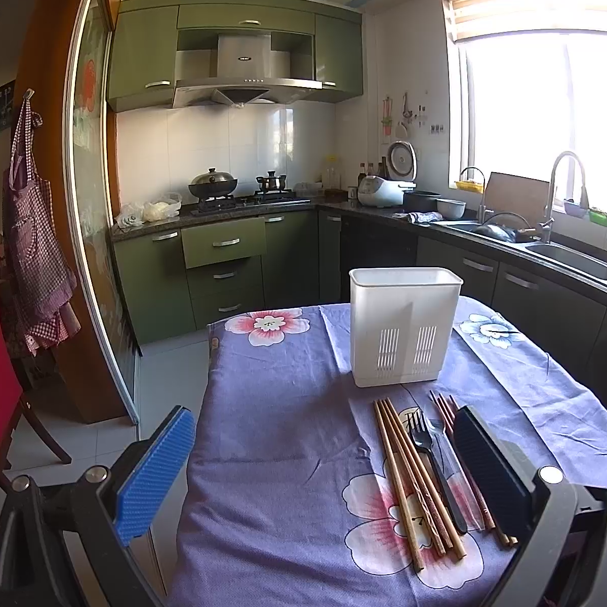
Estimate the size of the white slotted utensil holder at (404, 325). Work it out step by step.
True size ≈ 16.6 cm
Opposite edges: (405, 267), (407, 382)
Size in pixels = sqrt((407 - 405)^2 + (382 - 267)^2) = 115 px
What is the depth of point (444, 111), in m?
1.436
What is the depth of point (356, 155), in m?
2.163
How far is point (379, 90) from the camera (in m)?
1.778
